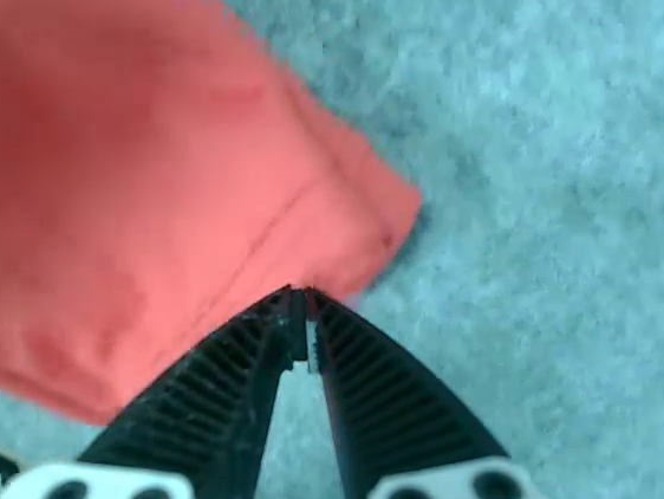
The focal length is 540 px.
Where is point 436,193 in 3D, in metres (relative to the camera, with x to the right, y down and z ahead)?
(0.031, -0.017, 0.161)

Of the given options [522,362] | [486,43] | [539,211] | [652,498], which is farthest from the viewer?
[652,498]

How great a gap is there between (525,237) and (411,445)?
0.323ft

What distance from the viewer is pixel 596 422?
20.3 centimetres

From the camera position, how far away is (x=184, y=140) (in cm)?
14.6

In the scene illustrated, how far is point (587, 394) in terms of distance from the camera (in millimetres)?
196

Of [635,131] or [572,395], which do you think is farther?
[572,395]

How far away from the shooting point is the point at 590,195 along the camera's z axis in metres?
0.16

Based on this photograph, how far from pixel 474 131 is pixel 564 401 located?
110 mm

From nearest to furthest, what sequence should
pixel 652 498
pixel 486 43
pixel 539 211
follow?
pixel 486 43, pixel 539 211, pixel 652 498

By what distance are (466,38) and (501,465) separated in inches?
4.13

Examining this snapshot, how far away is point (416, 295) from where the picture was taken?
0.18 meters

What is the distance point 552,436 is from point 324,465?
9.2 cm

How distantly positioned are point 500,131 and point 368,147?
37 mm

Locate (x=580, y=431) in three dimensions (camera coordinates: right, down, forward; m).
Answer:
(0.094, 0.068, 0.206)

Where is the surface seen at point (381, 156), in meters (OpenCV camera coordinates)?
(0.014, -0.027, 0.157)

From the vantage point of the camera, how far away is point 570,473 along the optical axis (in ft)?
0.72

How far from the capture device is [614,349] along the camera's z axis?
0.606 ft

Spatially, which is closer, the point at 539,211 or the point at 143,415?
the point at 143,415

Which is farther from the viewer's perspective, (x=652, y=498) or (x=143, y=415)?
(x=652, y=498)

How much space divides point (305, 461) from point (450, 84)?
0.541 feet

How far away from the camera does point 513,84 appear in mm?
144

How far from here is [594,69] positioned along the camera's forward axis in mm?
141
